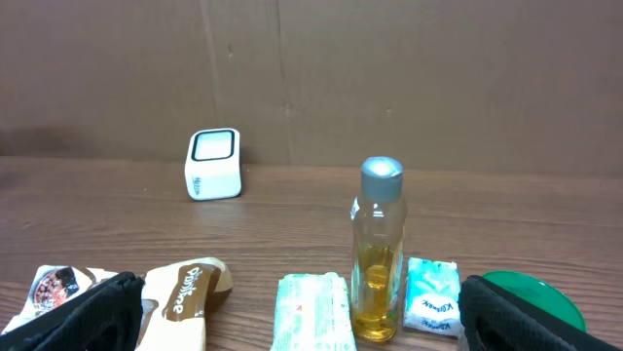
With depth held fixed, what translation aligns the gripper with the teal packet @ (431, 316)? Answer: 11.0 centimetres right, 16.3 centimetres down
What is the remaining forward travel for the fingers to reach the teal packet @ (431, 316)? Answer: 13.3 centimetres
